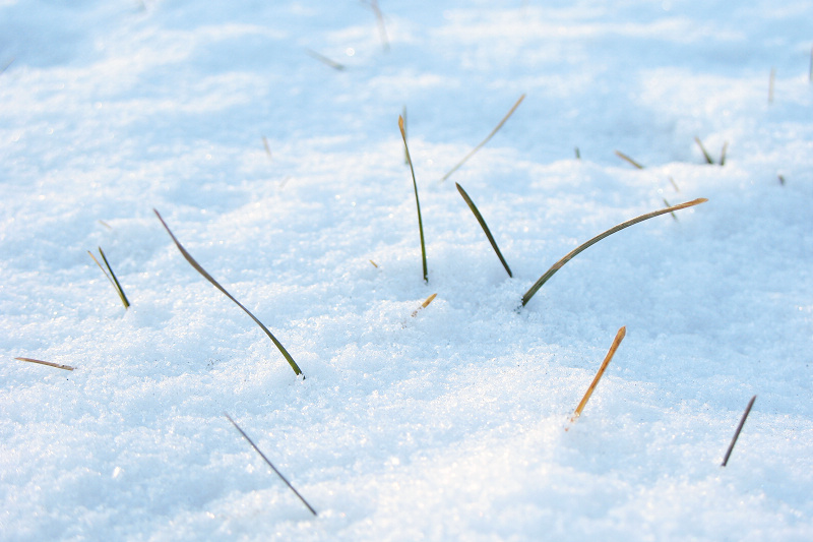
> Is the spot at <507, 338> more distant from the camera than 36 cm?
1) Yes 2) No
2)
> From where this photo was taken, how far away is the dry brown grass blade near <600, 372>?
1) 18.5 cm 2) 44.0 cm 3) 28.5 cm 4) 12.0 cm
1)
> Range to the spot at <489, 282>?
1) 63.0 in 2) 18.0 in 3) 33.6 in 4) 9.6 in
4)
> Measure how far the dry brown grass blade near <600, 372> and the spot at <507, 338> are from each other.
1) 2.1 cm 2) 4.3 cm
2)
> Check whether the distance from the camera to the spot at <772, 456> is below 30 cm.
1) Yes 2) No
1)
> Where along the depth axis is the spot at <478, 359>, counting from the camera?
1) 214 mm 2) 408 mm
1)
